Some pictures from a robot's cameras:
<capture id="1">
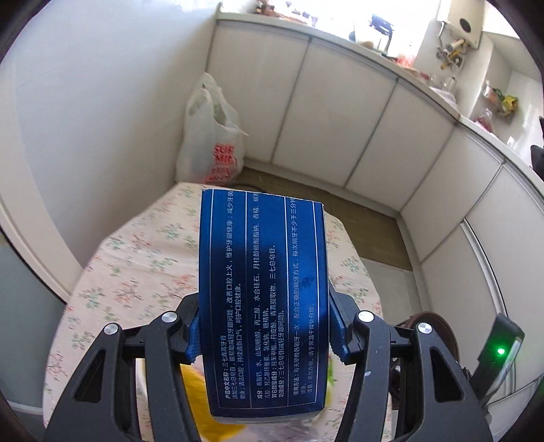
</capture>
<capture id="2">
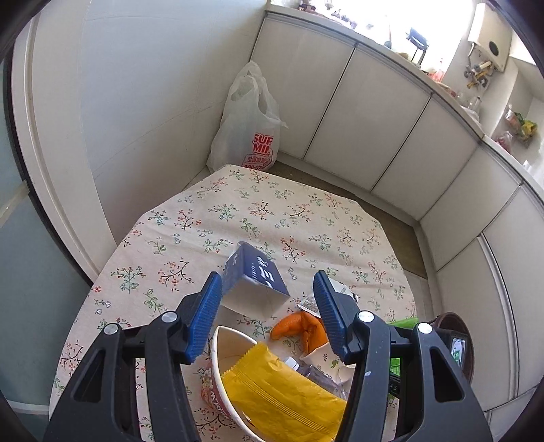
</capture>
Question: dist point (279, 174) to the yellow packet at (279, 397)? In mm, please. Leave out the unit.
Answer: 956

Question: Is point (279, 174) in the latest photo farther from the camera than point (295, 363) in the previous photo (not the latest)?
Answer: Yes.

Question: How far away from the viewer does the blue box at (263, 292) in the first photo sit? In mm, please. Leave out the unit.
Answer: 83

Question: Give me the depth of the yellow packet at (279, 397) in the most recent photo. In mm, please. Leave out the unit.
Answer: 136

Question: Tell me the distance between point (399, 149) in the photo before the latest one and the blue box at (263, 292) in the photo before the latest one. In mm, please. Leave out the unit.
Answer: 1055

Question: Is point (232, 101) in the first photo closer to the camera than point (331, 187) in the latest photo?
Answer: Yes.

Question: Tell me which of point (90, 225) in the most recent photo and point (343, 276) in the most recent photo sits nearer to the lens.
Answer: point (90, 225) in the most recent photo

